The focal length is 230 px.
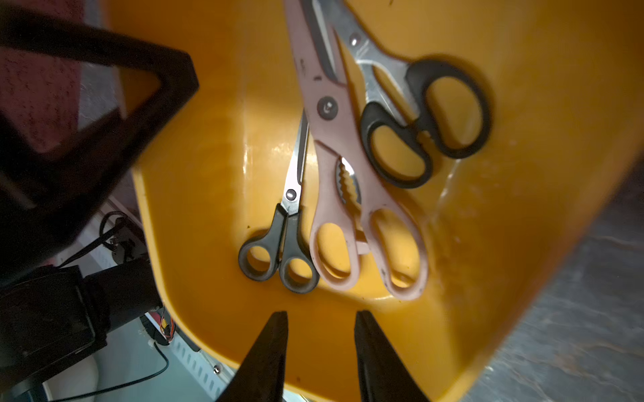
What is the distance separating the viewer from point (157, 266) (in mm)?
127

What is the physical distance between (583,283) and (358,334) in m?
0.14

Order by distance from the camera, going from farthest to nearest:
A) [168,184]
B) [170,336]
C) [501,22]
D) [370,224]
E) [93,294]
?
[170,336], [93,294], [370,224], [168,184], [501,22]

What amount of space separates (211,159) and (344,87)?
94 mm

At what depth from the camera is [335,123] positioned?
0.13 metres

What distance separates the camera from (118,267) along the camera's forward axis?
0.26 meters

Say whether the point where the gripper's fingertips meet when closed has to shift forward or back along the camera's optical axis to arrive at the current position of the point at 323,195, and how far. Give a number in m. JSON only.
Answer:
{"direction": "forward", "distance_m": 0.054}

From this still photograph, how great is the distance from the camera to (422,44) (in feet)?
0.37

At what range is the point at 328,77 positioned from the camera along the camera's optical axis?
0.13 metres

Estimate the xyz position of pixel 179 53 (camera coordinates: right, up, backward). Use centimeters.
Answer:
(-6.5, 6.4, -10.6)

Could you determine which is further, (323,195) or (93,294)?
(93,294)

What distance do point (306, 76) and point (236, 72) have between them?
48 mm

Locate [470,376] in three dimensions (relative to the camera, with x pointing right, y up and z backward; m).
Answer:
(0.066, -0.072, -0.097)

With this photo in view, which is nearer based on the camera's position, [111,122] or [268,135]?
[111,122]

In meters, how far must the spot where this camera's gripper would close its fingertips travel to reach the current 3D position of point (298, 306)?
0.09

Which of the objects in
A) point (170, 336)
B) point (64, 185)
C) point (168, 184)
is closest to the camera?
point (64, 185)

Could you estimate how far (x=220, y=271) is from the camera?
0.553 feet

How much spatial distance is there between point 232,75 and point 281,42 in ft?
0.12

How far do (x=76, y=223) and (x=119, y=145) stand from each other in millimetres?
30

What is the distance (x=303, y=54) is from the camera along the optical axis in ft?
0.41

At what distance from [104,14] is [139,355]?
0.43 meters

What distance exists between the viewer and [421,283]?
14.2cm

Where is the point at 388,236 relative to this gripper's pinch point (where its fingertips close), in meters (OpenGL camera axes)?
(0.047, 0.027, -0.056)

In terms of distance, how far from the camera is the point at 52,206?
72 mm

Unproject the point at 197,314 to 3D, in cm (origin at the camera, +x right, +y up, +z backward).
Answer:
(-8.0, -7.1, -14.9)

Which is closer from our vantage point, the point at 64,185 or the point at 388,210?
the point at 64,185

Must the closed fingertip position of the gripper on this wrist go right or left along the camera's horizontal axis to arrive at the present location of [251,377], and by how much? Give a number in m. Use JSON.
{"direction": "left", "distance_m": 0.019}
